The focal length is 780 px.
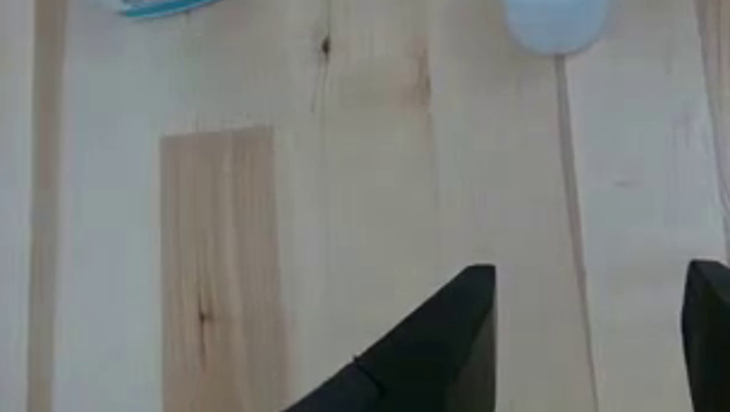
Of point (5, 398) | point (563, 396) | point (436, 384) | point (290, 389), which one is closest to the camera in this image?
point (436, 384)

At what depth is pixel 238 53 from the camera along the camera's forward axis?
0.267 metres

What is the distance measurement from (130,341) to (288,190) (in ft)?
0.221

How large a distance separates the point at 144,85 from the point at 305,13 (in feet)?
0.189

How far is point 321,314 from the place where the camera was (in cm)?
25.0

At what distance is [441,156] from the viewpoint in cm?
24.6

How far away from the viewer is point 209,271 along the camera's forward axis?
26.0 cm

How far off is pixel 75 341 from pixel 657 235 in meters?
0.184

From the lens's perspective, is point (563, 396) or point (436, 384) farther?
point (563, 396)

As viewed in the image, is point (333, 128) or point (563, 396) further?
point (333, 128)

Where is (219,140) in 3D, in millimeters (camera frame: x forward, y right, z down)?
(264, -45, -21)

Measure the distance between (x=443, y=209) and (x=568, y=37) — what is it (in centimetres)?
6.5

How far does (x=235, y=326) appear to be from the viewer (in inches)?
10.07

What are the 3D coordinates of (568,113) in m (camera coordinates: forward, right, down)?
(0.238, 0.064, -0.029)

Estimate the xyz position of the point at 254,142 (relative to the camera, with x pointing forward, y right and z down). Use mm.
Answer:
(261, -34, -21)

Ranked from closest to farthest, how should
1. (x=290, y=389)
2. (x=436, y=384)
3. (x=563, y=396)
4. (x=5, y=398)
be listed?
1. (x=436, y=384)
2. (x=563, y=396)
3. (x=290, y=389)
4. (x=5, y=398)

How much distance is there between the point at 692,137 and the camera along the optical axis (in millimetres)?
228

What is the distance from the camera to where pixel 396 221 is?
0.248 meters

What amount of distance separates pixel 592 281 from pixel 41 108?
188 millimetres

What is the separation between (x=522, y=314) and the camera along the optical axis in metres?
0.235

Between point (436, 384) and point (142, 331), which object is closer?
point (436, 384)

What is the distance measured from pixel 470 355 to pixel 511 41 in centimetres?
18.3

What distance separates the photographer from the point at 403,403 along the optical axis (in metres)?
0.068
